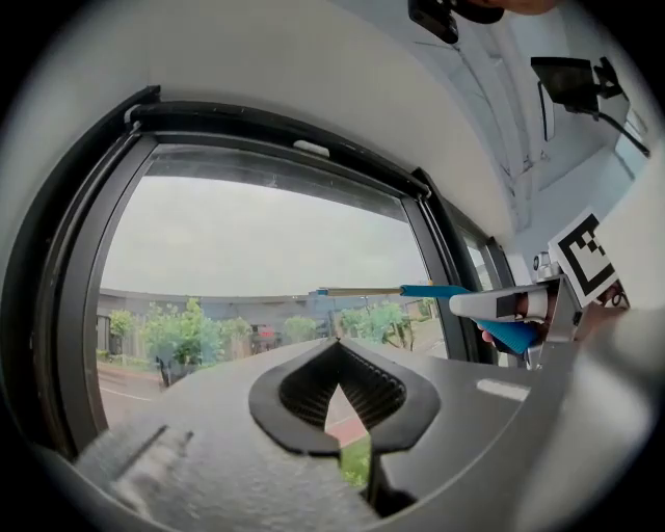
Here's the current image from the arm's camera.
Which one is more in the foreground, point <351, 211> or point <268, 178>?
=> point <268, 178>
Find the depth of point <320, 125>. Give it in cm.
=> 34.7cm
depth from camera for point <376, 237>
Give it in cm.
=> 41.8cm
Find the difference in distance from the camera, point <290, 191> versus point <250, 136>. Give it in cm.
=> 11.5cm
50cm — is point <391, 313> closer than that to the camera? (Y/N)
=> Y
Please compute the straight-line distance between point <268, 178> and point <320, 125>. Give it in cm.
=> 21.8cm
